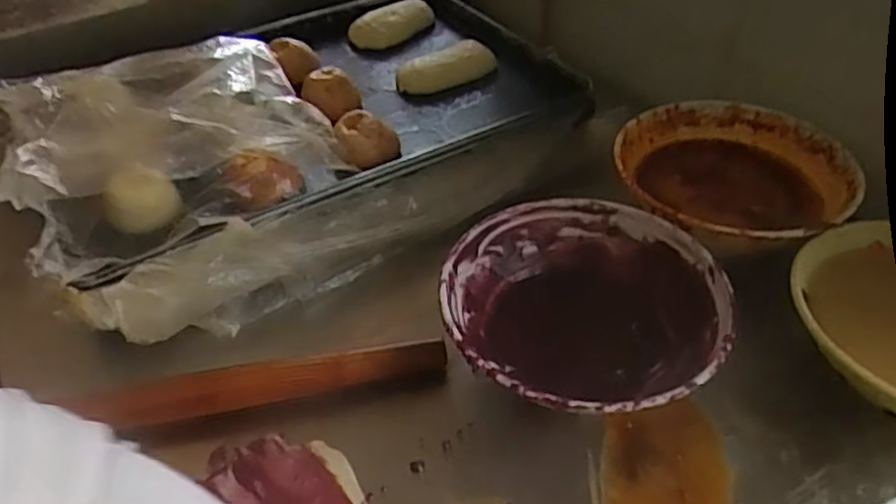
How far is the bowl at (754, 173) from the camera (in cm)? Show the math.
Edge pixels: (618, 171), (864, 171)
Real size ≈ 24.4 cm
Apparent size = 864 - 618 = 246 px
Focal length ≈ 670 px
Depth = focal length * real size / apparent size = 670 * 24.4 / 246 = 66.5 cm
